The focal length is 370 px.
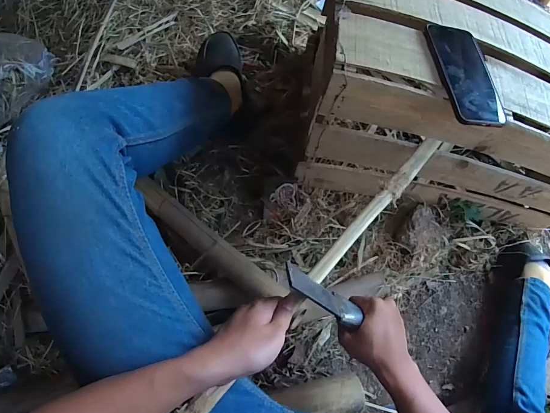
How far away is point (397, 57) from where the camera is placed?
417 millimetres

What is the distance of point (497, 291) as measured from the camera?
2.227 feet

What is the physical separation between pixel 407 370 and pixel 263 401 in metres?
0.185

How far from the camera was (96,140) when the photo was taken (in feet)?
1.099

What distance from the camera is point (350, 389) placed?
53.2 centimetres

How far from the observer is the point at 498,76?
43.2 cm

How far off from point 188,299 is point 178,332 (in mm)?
40

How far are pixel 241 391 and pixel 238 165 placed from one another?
0.461 meters

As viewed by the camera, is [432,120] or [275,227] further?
[275,227]

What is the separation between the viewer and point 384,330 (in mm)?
432

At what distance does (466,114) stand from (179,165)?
0.540 m

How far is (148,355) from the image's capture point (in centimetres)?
33.7

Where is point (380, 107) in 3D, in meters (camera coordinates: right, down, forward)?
(0.131, -0.131, 0.456)

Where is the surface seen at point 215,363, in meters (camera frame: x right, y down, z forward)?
(-0.057, 0.139, 0.312)

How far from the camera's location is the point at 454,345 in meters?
0.643

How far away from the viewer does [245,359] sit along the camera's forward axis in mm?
329

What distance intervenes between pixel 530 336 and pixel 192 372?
59.7cm

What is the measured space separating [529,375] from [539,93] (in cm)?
47.1

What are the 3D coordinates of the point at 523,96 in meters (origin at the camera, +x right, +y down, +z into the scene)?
(0.343, -0.175, 0.431)
